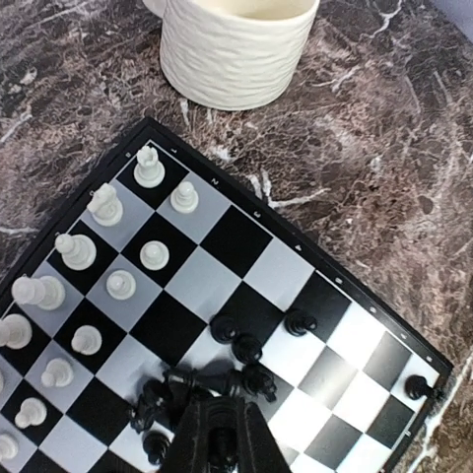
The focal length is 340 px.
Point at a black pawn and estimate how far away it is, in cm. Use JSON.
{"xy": [299, 322], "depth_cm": 18.2}
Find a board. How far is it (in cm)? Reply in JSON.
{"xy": [343, 416], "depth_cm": 18.1}
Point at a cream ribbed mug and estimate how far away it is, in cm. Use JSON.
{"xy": [231, 53], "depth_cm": 17.1}
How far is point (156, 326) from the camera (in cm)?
17.9
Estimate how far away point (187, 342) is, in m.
0.18
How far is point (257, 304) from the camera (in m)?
0.19
